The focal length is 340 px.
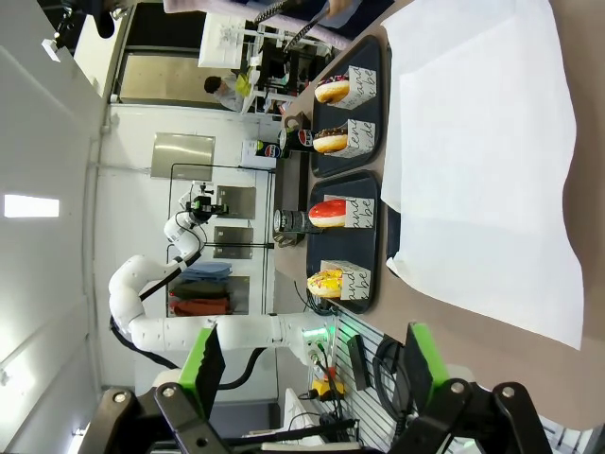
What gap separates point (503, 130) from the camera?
320 mm

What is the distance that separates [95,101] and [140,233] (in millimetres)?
1896

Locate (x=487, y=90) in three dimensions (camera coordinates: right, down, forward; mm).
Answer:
(216, -168, 338)

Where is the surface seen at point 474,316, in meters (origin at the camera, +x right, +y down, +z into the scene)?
(0.203, 0.098, 0.365)

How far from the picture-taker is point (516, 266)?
0.301 m

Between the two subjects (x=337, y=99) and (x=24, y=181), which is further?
(x=24, y=181)

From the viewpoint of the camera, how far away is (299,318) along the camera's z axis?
1.128 m

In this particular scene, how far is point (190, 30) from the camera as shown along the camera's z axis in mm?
4308

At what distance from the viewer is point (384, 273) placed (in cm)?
55.6

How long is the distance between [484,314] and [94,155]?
4.726 meters

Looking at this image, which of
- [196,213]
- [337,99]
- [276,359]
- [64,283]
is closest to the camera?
[337,99]

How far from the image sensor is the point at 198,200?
1.159 metres

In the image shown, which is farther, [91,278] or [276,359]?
[276,359]

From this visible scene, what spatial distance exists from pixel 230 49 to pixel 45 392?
372.5 centimetres

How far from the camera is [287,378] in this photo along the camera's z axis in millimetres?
4037

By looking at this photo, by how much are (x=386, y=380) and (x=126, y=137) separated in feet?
15.023

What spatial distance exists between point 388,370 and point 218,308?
3.986 m

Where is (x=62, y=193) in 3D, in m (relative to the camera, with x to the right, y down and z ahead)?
(-2.693, -0.452, 3.160)

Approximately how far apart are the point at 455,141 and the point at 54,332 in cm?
398.6

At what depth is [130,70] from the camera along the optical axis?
415.7cm

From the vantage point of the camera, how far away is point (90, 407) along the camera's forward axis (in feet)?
11.214

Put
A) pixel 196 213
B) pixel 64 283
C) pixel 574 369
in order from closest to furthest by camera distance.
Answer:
pixel 574 369, pixel 196 213, pixel 64 283

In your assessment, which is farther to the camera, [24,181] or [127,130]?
[127,130]
